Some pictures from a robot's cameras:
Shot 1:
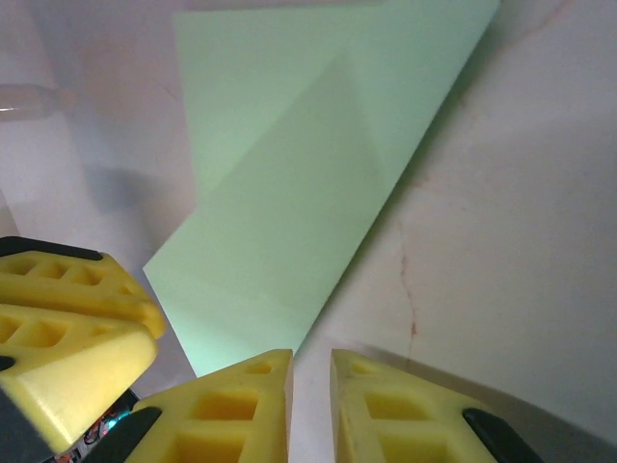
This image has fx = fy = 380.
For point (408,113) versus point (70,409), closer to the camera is point (408,113).
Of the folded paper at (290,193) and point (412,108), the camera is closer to point (412,108).
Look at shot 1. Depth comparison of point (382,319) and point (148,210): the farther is point (148,210).
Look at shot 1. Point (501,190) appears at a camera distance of 6 cm.
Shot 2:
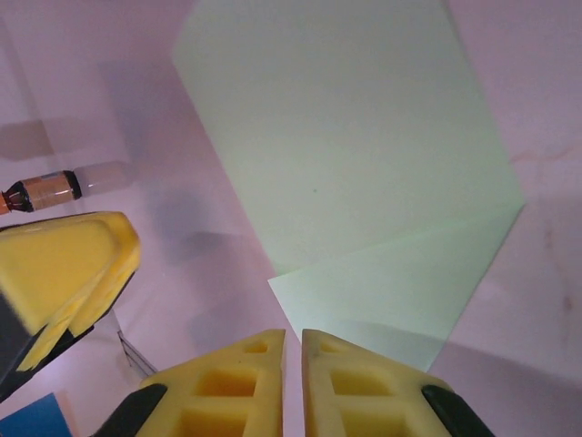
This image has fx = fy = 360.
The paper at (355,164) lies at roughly 12 cm from the camera.
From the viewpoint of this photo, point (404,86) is 9 cm away.
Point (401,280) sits 12 cm from the camera.
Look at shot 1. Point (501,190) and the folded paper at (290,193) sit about 5 cm from each other.
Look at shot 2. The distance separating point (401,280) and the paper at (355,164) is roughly 4 cm.
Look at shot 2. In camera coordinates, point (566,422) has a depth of 9 cm.
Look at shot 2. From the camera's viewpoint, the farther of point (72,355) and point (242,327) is point (72,355).
